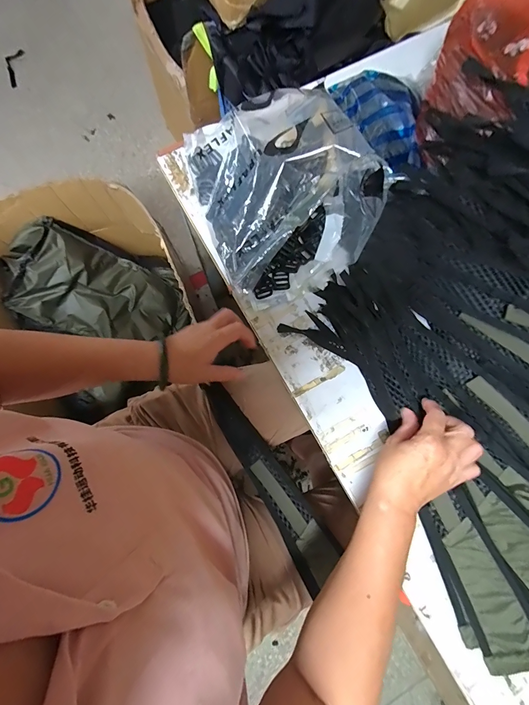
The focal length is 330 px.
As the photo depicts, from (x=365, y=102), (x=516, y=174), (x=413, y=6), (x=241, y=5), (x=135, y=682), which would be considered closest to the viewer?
(x=135, y=682)

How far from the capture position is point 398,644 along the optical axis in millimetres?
1012

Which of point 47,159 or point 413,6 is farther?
point 47,159

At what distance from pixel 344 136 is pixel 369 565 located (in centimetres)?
55.6

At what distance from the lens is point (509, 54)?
0.413m

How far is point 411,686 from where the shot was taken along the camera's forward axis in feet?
3.365

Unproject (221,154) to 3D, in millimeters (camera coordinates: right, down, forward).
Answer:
(-67, -306, 505)

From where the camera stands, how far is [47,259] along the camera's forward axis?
2.750 feet

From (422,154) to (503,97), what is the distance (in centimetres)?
10.0

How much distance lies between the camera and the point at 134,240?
1051mm

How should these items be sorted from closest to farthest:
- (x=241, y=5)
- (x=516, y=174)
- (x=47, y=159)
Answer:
1. (x=516, y=174)
2. (x=241, y=5)
3. (x=47, y=159)

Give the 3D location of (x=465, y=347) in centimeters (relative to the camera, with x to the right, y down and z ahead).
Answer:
(28.7, -0.7, 46.7)

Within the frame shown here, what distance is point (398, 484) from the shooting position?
35.8 cm

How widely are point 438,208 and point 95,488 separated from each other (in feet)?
1.667

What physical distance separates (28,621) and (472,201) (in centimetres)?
56.5

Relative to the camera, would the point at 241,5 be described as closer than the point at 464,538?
No

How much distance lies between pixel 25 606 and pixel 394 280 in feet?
1.579

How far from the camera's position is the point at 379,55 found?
58.0 cm

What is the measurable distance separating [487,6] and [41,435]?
27.40 inches

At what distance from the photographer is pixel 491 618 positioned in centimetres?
40.0

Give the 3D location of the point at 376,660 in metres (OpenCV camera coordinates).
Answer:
(0.101, 0.279, 0.296)

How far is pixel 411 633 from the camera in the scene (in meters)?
0.908

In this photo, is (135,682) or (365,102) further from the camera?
(365,102)
